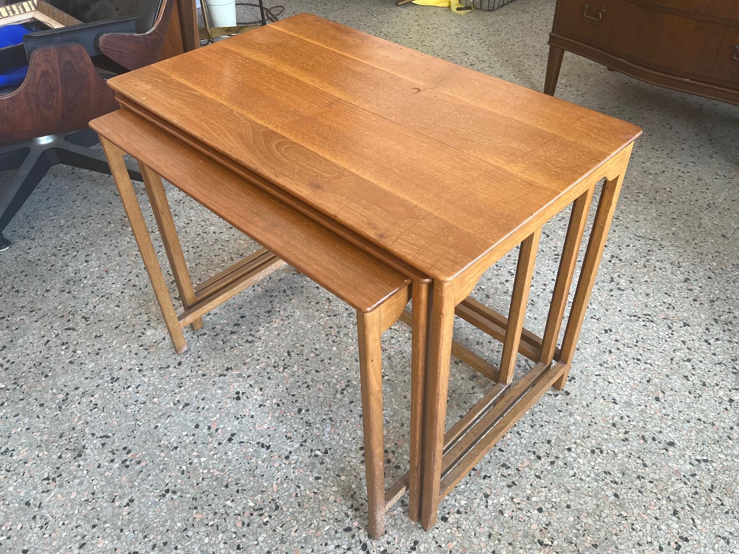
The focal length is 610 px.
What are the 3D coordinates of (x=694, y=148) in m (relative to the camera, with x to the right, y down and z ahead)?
(1.18, -0.46, 2.17)

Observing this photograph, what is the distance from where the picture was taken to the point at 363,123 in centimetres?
103

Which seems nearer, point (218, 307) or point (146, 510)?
point (146, 510)

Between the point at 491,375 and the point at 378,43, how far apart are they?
0.77 meters

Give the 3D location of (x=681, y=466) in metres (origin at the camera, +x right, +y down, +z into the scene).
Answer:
(0.64, 0.39, 1.23)

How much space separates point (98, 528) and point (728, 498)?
121 centimetres

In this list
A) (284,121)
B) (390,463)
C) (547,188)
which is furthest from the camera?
(390,463)

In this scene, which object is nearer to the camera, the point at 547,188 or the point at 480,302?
the point at 547,188

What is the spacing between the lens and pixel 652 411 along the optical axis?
4.37ft

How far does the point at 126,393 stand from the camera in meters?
1.43

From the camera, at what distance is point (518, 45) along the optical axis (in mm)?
2919

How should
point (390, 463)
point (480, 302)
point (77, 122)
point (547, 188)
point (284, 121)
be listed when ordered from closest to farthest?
point (547, 188) → point (284, 121) → point (390, 463) → point (480, 302) → point (77, 122)

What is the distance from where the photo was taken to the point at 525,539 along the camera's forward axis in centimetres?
112

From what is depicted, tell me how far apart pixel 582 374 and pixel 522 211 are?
74 cm

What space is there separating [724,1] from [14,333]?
2248 mm

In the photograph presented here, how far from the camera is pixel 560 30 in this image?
7.56 ft

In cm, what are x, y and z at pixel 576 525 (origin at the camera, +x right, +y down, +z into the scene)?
(39, 47, 114)

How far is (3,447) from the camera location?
1.33 meters

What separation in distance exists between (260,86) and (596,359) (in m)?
0.99

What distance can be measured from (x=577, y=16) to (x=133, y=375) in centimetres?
195

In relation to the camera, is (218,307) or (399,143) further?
(218,307)

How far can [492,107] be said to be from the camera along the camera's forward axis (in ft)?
3.50

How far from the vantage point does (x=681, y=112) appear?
2379mm
